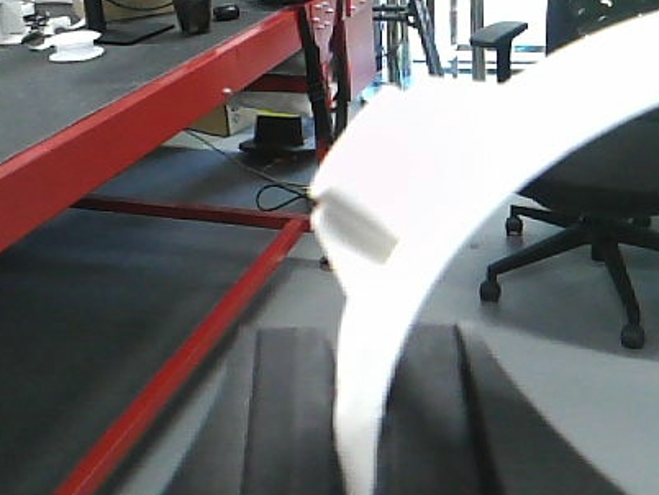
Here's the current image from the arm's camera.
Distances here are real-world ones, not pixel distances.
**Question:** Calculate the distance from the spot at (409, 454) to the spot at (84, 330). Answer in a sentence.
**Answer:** That's roughly 2.09 metres.

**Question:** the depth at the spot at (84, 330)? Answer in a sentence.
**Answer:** The depth is 2.07 metres.

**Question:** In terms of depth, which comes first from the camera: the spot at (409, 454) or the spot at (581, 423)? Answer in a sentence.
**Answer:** I'd say the spot at (409, 454).

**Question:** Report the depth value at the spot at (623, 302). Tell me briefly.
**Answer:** 1.81 metres or so.

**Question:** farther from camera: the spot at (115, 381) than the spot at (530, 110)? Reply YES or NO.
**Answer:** YES

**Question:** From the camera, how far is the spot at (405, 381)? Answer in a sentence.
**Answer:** I'd say 0.09 metres.

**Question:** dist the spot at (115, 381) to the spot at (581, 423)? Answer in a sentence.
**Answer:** It's about 1.01 metres.

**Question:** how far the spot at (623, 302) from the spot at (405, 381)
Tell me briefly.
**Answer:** Roughly 1.83 metres in a straight line.

